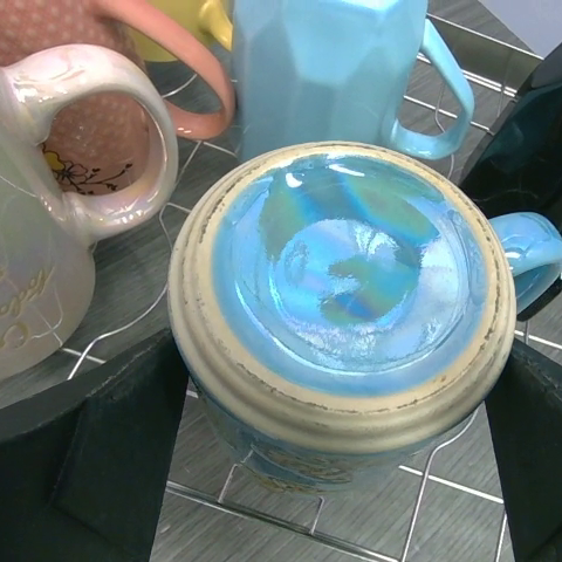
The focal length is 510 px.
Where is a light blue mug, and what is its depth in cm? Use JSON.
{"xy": [322, 52], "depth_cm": 17.8}
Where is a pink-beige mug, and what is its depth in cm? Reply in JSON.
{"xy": [95, 149], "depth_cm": 20.7}
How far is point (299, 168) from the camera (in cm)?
12.2
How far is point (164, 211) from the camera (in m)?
0.29
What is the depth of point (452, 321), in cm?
10.8
